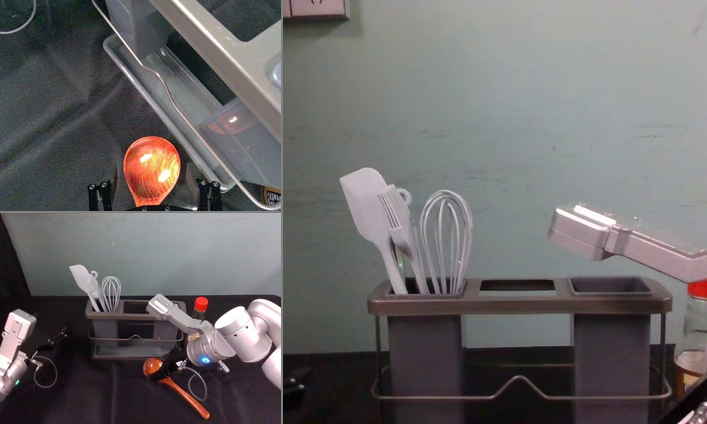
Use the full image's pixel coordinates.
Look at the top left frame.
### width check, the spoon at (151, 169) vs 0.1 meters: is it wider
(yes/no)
no

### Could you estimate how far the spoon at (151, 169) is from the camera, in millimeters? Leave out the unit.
188

